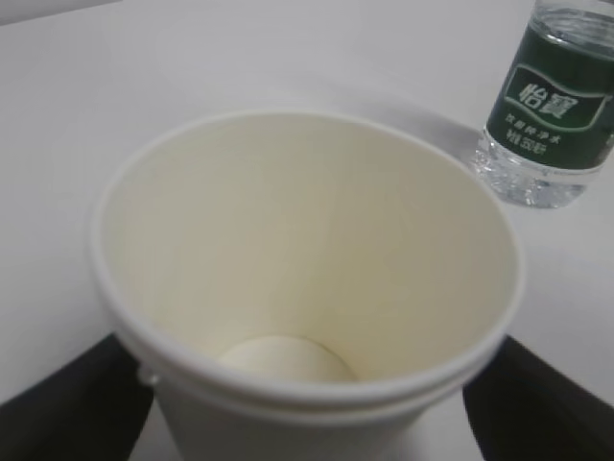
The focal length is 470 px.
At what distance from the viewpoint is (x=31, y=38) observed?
0.33 meters

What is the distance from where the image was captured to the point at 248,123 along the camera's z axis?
10.5cm

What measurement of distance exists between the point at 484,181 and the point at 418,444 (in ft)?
0.49

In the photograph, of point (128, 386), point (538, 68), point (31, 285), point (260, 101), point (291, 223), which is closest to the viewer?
point (128, 386)

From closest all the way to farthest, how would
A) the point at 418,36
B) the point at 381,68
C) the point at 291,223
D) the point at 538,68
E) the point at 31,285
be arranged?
the point at 291,223, the point at 31,285, the point at 538,68, the point at 381,68, the point at 418,36

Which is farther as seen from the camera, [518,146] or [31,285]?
[518,146]

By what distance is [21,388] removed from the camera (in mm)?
138

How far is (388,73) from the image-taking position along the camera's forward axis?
13.70 inches

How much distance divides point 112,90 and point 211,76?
6.3cm

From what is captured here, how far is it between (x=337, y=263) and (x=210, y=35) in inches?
11.71

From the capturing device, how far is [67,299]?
0.17 metres

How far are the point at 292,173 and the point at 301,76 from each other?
229 millimetres

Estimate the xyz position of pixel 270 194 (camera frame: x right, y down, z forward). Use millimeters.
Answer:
(-9, -5, 117)

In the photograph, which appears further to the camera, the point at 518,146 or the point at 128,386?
the point at 518,146

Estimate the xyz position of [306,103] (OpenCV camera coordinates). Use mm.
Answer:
(0, -70, 298)

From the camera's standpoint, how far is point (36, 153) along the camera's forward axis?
228 mm

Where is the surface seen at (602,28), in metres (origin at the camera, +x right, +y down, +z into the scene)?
(0.121, -0.076, 0.195)

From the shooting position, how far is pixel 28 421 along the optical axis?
0.07 metres

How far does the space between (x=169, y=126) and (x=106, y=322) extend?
131 mm

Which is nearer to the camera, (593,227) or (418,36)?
(593,227)

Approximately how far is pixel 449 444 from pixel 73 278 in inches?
5.40

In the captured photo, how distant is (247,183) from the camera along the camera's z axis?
0.368 ft

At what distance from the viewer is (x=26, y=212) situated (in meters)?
0.20
